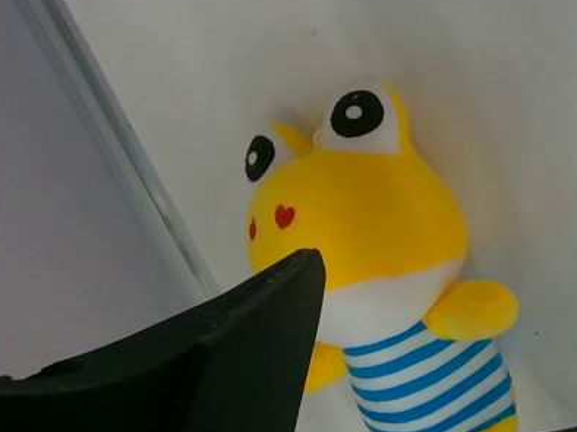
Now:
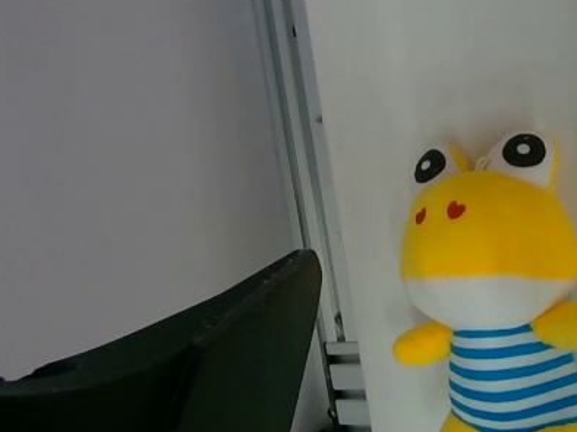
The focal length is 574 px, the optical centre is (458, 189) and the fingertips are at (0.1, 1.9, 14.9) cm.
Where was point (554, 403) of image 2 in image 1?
[473, 405]
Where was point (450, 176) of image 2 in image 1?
[281, 166]
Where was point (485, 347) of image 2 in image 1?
[381, 362]
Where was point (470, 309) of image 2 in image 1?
[351, 324]
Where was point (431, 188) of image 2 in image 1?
[261, 188]
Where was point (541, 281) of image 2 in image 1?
[421, 272]
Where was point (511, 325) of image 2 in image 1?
[402, 329]
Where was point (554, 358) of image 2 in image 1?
[459, 353]
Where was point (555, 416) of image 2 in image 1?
[479, 419]
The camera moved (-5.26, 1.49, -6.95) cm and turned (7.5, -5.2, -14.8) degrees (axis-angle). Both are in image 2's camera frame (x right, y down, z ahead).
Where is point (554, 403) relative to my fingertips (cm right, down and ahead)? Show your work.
In image 1: (473, 405)
Lens distortion: small
With the camera's turn undone = (473, 405) rotated by (-7.5, 5.2, 14.8) degrees = (458, 499)
Shift in x = 458 − 554 = -96 px
Pixels from centre = 458 − 458 = 0 px
Depth = (focal length × move right − pixels from centre × move ahead) ÷ shift = (574 × (-5.26) − 0 × (-6.95)) ÷ (-96) = (-3019.24 − 0) ÷ (-96) = -3019.24 ÷ (-96) = 31.5 cm
Right of the camera = (x − centre x) × depth ÷ focal length = (554 − 458) × 31.5 ÷ 574 = 5.3 cm
Down from the camera = (y − centre y) × depth ÷ focal length = (403 − 189) × 31.5 ÷ 574 = 11.7 cm
Offset = (right, down, depth) − fingertips = (5.3, 11.7, 31.5) − (0.1, 1.9, 14.9) = (5.2, 9.8, 16.6) cm
Is that point where the fingertips would close? no
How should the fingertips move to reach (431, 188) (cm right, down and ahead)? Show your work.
In image 1: (261, 188)
Lens distortion: small
With the camera's turn undone = (261, 188) rotated by (-7.5, 5.2, 14.8) degrees = (314, 219)
Shift in x = 314 − 431 = -117 px
Pixels from centre = 314 − 458 = -144 px
Depth = (focal length × move right − pixels from centre × move ahead) ÷ shift = (574 × (-5.26) − (-144) × (-6.95)) ÷ (-117) = (-3019.24 − 1000.8) ÷ (-117) = -4020.04 ÷ (-117) = 34.4 cm
Right of the camera = (x − centre x) × depth ÷ focal length = (431 − 458) × 34.4 ÷ 574 = -1.6 cm
Down from the camera = (y − centre y) × depth ÷ focal length = (188 − 189) × 34.4 ÷ 574 = -0.1 cm
Offset = (right, down, depth) − fingertips = (-1.6, -0.1, 34.4) − (0.1, 1.9, 14.9) = (-1.7, -2.0, 19.5) cm
Is that point where the fingertips would close? no
